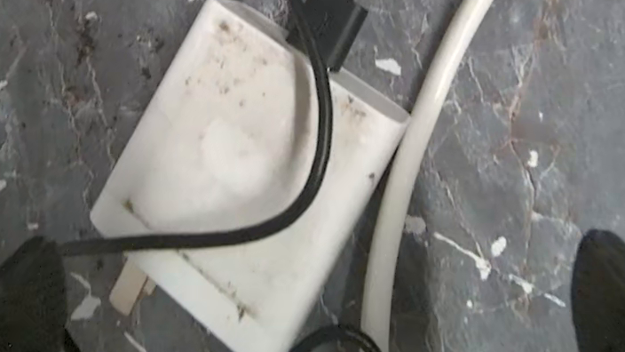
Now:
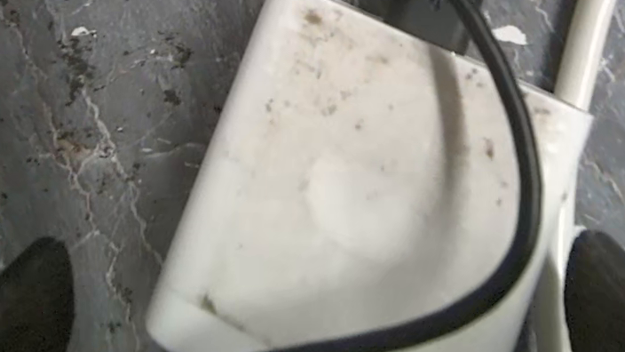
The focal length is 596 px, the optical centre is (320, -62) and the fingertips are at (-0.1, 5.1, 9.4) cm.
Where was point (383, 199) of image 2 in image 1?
[249, 155]
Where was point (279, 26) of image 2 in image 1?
[202, 28]
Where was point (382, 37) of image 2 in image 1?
[265, 46]
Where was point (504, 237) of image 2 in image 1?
[302, 185]
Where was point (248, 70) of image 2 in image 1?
[179, 56]
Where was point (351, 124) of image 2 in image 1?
[237, 102]
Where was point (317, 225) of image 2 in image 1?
[205, 165]
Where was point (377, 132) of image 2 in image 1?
[253, 109]
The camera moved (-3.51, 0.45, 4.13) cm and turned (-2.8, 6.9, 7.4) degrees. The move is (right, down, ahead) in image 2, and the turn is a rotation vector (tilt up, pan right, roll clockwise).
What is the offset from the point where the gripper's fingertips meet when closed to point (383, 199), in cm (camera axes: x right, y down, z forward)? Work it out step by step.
Match in image 1: (249, 155)
Lens distortion: small
Without the rotation = (249, 155) rotated by (2.8, -6.9, -7.4) degrees = (204, 138)
Parallax in x = 204 - 383 = -179 px
Pixels from centre = 204 - 320 = -116 px
Depth = (focal length * move right - pixels from centre * move ahead) / parallax = (596 * (-3.51) - (-116) * 4.13) / (-179) = (-2091.96 - (-479.08)) / (-179) = -1612.88 / (-179) = 9.0 cm
Right of the camera ~ 0.9 cm
Down from the camera ~ 3.7 cm
From the fingertips = (right, down, depth) - fingertips = (0.9, 3.7, 9.0) - (-0.1, 5.1, 9.4) = (1.0, -1.4, -0.4) cm
Between the fingers? maybe
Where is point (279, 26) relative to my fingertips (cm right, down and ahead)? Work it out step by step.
Match in image 1: (202, 28)
Lens distortion: small
Without the rotation = (202, 28) rotated by (2.8, -6.9, -7.4) degrees = (138, 20)
Parallax in x = 138 - 279 = -141 px
Pixels from centre = 138 - 320 = -182 px
Depth = (focal length * move right - pixels from centre * move ahead) / parallax = (596 * (-3.51) - (-182) * 4.13) / (-141) = (-2091.96 - (-751.66)) / (-141) = -1340.3 / (-141) = 9.5 cm
Right of the camera = (x - centre x) * depth / focal length = (279 - 320) * 9.5 / 596 = -0.7 cm
Down from the camera = (y - centre y) * depth / focal length = (26 - (-62)) * 9.5 / 596 = 1.4 cm
From the fingertips = (right, down, depth) - fingertips = (-0.7, 1.4, 9.5) - (-0.1, 5.1, 9.4) = (-0.6, -3.7, 0.1) cm
Between the fingers? no
